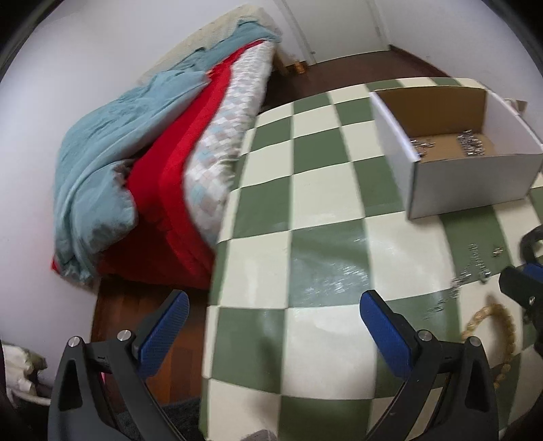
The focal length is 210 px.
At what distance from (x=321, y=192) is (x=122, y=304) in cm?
132.8

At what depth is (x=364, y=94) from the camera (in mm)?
271

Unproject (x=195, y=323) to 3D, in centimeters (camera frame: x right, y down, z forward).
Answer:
(-29.7, 35.7, 70.1)

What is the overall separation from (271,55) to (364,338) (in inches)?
54.93

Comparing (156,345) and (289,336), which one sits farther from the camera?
(289,336)

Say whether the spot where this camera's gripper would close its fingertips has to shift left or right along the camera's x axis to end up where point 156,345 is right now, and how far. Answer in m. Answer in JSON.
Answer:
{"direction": "left", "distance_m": 0.048}

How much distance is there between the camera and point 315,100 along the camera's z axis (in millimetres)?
317

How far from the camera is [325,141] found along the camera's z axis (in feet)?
0.81

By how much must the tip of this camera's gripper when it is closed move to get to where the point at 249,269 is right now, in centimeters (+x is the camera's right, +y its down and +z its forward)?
(-2.3, 0.4, 7.1)

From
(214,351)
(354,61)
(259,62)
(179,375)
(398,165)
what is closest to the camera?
(398,165)

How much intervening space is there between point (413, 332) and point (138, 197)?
42.0 centimetres

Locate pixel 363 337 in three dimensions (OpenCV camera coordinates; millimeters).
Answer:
(67, 79, 128)

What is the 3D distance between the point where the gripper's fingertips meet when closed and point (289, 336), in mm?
57

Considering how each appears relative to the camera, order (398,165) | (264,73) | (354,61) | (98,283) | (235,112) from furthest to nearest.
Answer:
(354,61), (98,283), (264,73), (235,112), (398,165)

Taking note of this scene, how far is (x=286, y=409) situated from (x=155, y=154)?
1.600ft

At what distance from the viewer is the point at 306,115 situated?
30.0 centimetres

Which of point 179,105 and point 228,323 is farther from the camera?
point 179,105

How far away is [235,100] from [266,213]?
1.389 feet

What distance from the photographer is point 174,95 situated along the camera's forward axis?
1.640 feet

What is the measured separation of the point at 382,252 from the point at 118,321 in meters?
1.38

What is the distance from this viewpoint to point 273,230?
214 millimetres

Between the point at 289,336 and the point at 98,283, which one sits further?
the point at 98,283

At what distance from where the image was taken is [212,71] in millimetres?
1043

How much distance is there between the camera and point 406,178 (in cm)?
13.0

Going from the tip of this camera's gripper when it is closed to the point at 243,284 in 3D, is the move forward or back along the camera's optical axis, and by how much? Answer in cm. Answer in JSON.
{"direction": "forward", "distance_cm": 6.5}

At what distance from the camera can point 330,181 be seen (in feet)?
0.70

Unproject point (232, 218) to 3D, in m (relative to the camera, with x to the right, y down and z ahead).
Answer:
(-0.049, -0.014, 0.248)
